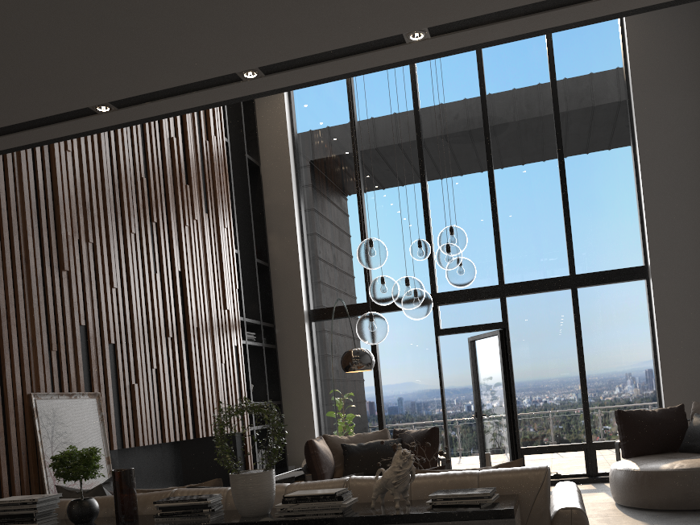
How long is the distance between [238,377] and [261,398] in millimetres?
1166

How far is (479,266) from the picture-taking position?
909cm

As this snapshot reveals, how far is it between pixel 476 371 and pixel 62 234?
592cm

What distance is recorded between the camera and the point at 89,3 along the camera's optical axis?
266 cm

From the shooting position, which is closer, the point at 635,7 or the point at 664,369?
the point at 635,7

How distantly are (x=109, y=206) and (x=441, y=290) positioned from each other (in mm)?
4589

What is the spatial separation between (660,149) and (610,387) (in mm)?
2821

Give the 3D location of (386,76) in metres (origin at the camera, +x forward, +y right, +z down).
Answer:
(9.87, 0.48, -2.40)

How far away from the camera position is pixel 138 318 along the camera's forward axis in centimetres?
601

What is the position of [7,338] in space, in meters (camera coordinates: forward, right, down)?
(4.51, -2.18, 0.48)

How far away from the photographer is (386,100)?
32.2ft

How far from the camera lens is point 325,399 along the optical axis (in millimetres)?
9355

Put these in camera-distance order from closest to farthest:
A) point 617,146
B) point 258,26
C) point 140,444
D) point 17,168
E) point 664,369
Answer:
point 258,26 → point 17,168 → point 140,444 → point 664,369 → point 617,146

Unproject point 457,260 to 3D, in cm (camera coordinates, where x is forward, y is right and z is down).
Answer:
(499, 75, -1)

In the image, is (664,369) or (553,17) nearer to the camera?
(553,17)

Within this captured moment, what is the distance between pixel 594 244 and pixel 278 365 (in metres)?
4.28

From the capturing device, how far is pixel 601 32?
9.18 meters

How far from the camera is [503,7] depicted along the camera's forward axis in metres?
2.93

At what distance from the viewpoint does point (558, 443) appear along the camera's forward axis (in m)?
8.44

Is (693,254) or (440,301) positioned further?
(440,301)

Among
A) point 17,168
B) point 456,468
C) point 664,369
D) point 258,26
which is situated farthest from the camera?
point 456,468

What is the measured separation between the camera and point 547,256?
8879 millimetres

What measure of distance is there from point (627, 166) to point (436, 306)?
282cm
